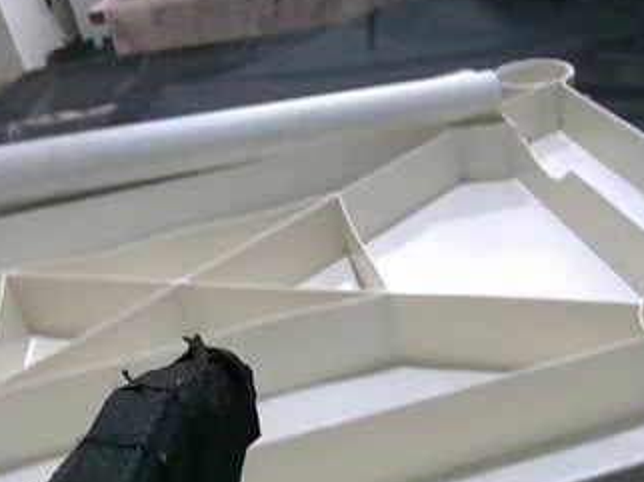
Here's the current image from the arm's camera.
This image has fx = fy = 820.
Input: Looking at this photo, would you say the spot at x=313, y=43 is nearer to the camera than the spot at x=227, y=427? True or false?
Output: False.
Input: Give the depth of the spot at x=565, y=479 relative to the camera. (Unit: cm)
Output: The estimated depth of the spot at x=565, y=479 from the camera is 21.3 cm.
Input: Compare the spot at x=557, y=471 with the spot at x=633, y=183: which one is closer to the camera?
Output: Of the spot at x=557, y=471 and the spot at x=633, y=183, the one in front from the camera's view is the spot at x=557, y=471.
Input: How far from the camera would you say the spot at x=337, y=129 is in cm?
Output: The spot at x=337, y=129 is at a depth of 44.2 cm.
